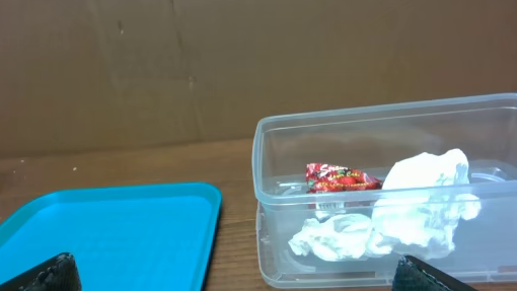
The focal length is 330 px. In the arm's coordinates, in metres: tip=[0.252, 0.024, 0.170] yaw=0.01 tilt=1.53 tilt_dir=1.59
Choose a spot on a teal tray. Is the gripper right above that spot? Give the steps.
Teal tray: at (134, 230)
Where the gripper would land: below the image
Offset right in the image ≈ -0.157 m
Offset up in the image ≈ 0.262 m
Image right, in the arm's axes = (cos(yaw), sin(yaw)) = (cos(0.01), sin(0.01)) = (1.000, 0.010)
Image up, in the arm's axes = (-sin(yaw), cos(yaw)) = (-0.010, 1.000)
Move = offset right × image right + offset up × image up = -0.157 × (1.000, 0.010) + 0.262 × (-0.010, 1.000) = (-0.160, 0.260) m
New position = tip + move = (0.252, 0.024) + (-0.160, 0.260) = (0.092, 0.284) m
Distance to move = √((-0.160)² + 0.260²) = 0.305 m
Lined up (within 0.02 m)? 0.305 ≥ 0.02, so no
